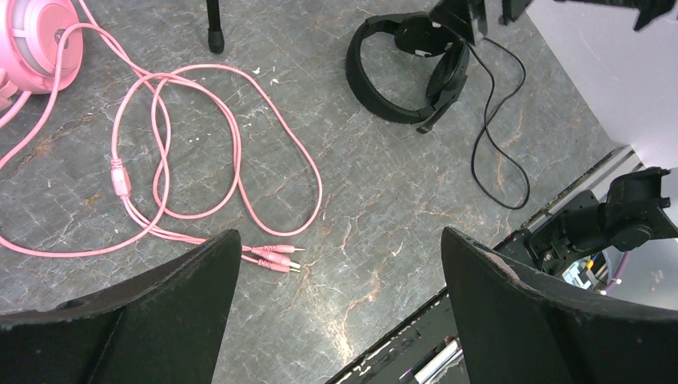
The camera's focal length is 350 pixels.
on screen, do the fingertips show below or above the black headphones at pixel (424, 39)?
below
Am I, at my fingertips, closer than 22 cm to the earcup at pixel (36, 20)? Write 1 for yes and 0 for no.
0
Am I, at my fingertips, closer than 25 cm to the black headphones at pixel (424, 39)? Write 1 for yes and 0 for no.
0
